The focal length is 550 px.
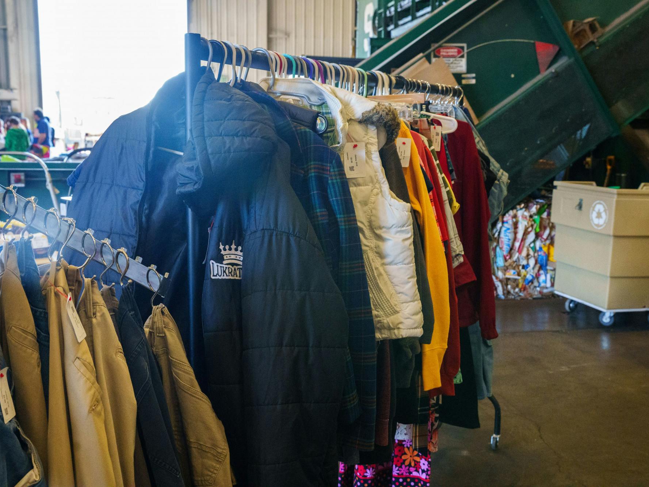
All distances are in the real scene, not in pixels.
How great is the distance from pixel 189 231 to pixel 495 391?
99.1 inches

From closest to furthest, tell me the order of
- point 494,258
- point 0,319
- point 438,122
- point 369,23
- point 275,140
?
1. point 0,319
2. point 275,140
3. point 438,122
4. point 494,258
5. point 369,23

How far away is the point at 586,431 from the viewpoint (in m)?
2.78

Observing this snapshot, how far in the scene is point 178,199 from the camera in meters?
1.49

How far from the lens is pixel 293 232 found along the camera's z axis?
3.54 ft

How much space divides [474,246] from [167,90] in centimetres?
120

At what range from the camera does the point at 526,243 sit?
16.3 feet

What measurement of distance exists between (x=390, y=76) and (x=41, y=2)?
823 centimetres

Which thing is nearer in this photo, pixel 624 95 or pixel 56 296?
pixel 56 296

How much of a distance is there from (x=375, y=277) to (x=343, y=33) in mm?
8596

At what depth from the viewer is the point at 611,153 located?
5325 mm

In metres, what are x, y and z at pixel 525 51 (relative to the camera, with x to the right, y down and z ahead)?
(1.50, -1.43, 4.09)

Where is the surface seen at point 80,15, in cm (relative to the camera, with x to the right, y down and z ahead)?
(-368, -344, 821)

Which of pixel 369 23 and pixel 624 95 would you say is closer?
pixel 624 95

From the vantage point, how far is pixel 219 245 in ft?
3.69

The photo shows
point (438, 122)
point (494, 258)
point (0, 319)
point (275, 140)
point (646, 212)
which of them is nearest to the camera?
point (0, 319)

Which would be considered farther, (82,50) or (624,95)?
(82,50)

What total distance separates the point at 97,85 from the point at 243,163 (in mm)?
8466

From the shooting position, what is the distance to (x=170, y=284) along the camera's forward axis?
4.47 ft

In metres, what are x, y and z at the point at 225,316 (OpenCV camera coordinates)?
(-0.20, 0.15, 1.10)

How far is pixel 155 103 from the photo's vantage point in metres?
1.43

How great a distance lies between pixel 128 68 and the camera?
8506 mm

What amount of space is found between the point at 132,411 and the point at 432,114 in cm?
151
